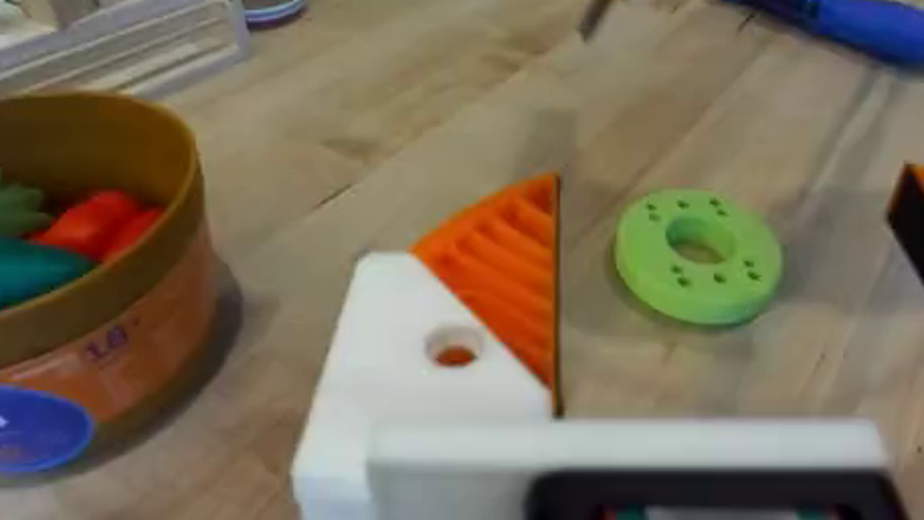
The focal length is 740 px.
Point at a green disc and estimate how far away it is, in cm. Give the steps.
Position in the image: (698, 249)
Edges: (616, 229), (778, 283)
Size in the image = √((778 − 616)² + (283 − 229)²) = 171 px
Physical size ≈ 8.7 cm
Distance from the camera = focal length × physical size ÷ size in the image = 740 × 8.7 ÷ 171 = 37.6 cm
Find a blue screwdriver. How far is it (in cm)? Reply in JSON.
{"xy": [878, 25], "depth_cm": 59.2}
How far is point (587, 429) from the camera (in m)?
0.122
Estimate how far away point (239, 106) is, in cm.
49.7
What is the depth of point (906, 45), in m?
0.583
